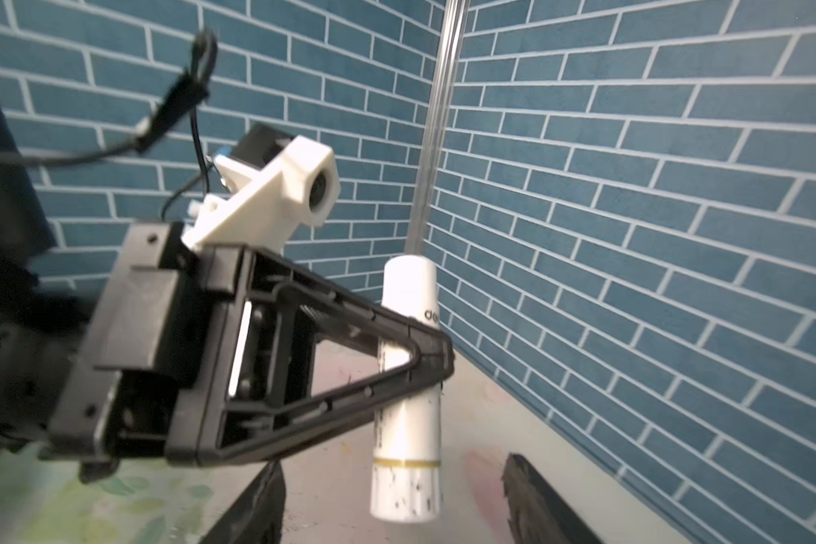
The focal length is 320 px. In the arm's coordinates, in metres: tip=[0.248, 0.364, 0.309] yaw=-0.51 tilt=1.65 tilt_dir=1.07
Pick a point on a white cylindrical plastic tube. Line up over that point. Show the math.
White cylindrical plastic tube: pixel (407, 411)
Where the gripper would land: (377, 516)
Error right in the image: about 0.006 m
Error up in the image: about 0.020 m
Image right, in the arm's axes = (cos(yaw), sin(yaw)) = (cos(-0.51), sin(-0.51)) = (0.873, -0.488)
Image up, in the arm's axes = (-sin(yaw), cos(yaw)) = (0.488, 0.873)
Move = error right * image right + error up * image up = 0.006 * (0.873, -0.488) + 0.020 * (0.488, 0.873) = (0.015, 0.015) m
Goal = tip + move = (0.248, 0.364) + (0.015, 0.015) = (0.263, 0.379) m
Length of the move = sqrt(0.015^2 + 0.015^2) = 0.021 m
Lined up already (within 0.02 m)? 0.021 >= 0.02, so no
